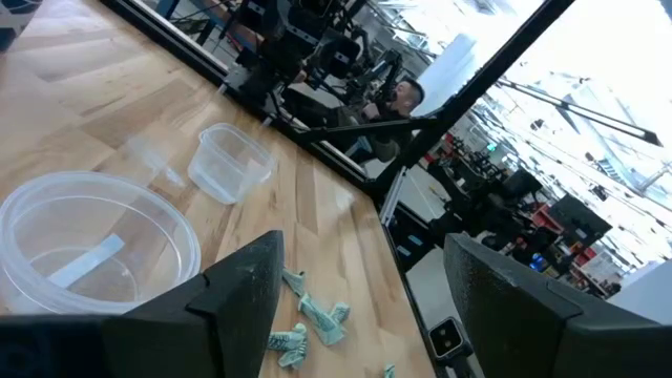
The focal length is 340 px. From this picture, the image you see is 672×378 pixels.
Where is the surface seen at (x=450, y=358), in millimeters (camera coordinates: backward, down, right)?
(-439, 217, 146)

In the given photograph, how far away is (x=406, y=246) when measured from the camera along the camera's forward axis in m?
0.99

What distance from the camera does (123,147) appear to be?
0.35 meters

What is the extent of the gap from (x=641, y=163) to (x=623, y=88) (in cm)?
87.0

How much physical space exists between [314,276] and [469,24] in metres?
3.92

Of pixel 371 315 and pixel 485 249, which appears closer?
pixel 485 249

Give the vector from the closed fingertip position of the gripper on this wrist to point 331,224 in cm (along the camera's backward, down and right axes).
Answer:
(-44.9, 3.4, -2.2)

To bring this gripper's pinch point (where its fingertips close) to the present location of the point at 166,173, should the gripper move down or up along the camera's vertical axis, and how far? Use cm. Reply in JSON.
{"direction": "up", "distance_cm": 3.9}

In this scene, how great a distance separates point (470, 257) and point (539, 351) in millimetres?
28

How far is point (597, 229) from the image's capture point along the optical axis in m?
2.49

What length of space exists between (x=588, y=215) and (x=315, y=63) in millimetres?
2822

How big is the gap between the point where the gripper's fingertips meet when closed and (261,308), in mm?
39

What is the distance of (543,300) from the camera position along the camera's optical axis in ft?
0.21

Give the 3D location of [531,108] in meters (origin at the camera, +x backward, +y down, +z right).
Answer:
(-3.423, -0.845, 1.960)

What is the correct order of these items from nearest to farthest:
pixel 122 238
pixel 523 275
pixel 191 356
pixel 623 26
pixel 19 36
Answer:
pixel 191 356
pixel 523 275
pixel 122 238
pixel 19 36
pixel 623 26

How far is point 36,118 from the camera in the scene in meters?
0.30

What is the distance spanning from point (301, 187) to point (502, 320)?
20.75 inches

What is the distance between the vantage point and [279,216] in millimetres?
459

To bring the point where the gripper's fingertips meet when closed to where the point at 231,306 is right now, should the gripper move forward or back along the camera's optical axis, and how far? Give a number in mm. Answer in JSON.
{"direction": "back", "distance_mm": 43}

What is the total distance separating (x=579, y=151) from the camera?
3.06 meters

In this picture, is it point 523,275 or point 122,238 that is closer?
point 523,275

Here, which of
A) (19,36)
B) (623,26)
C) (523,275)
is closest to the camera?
(523,275)

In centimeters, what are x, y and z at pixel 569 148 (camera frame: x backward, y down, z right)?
(-311.0, -40.0, 213.2)

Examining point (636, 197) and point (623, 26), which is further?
point (623, 26)

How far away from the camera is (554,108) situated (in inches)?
129.80

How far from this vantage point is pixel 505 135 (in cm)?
344.3

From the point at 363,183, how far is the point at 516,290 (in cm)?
76.7
